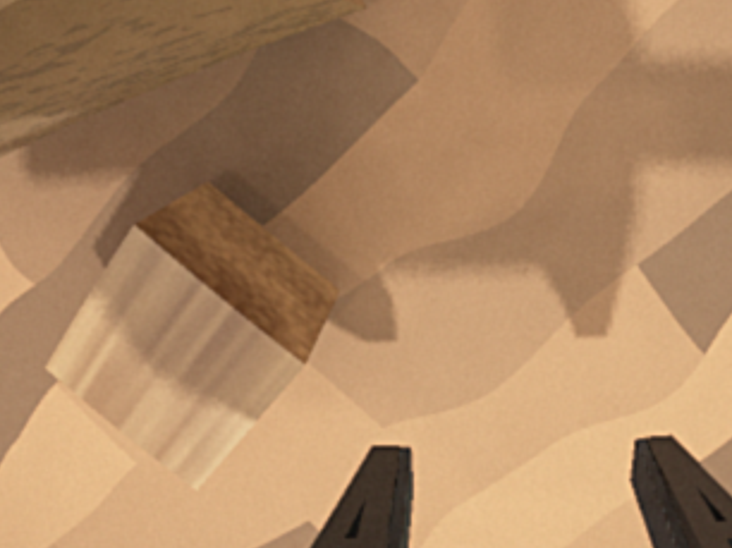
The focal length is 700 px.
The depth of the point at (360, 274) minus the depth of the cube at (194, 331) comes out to 2.5 centimeters.
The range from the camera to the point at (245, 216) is 11.5 centimeters.
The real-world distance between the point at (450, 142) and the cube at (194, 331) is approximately 4.9 centimeters.
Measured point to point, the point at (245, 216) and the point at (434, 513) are 6.6 centimeters apart.
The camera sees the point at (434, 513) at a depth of 13.1 centimeters.
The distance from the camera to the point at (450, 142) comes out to 10.8 centimeters.
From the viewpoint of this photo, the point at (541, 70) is 10.3 centimeters away.
